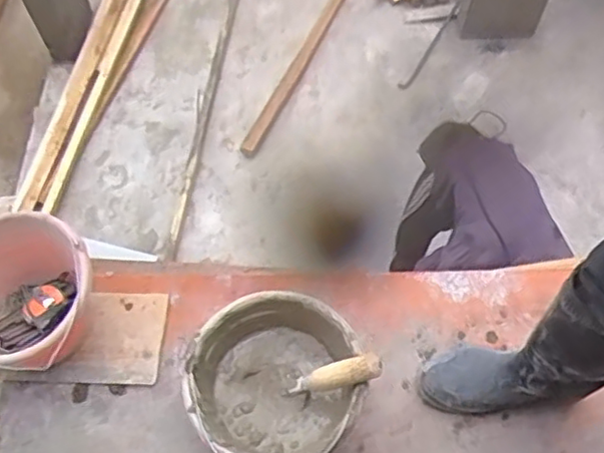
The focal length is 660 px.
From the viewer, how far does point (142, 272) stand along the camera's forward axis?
1.19 meters

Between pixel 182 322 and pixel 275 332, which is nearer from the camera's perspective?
pixel 275 332

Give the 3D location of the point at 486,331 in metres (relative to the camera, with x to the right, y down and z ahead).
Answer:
(0.306, 0.174, 1.104)

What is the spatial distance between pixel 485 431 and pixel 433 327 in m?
0.18

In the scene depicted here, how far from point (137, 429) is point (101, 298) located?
242mm

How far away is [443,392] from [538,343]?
7.82 inches

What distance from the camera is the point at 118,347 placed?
3.610 ft

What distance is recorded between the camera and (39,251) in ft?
3.64

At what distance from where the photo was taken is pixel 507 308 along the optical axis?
112.9cm

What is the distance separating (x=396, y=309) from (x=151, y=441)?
45.3 centimetres

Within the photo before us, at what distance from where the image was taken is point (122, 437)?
3.375 feet

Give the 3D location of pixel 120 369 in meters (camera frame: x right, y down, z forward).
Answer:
(-0.297, 0.234, 1.070)

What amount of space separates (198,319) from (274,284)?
15.1 centimetres

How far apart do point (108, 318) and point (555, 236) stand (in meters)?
1.55

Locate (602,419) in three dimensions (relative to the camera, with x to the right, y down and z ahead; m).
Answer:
(0.451, 0.290, 1.004)

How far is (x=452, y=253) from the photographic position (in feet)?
7.53

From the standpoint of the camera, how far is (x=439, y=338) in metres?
1.10

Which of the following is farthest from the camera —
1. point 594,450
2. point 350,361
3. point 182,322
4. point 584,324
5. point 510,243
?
point 510,243

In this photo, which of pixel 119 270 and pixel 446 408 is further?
pixel 119 270

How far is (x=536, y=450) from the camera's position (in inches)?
39.35

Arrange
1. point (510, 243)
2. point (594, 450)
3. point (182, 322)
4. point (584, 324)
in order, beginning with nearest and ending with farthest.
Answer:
1. point (584, 324)
2. point (594, 450)
3. point (182, 322)
4. point (510, 243)

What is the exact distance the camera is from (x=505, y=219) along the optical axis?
2.22 m

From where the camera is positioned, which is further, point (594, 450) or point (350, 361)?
point (594, 450)
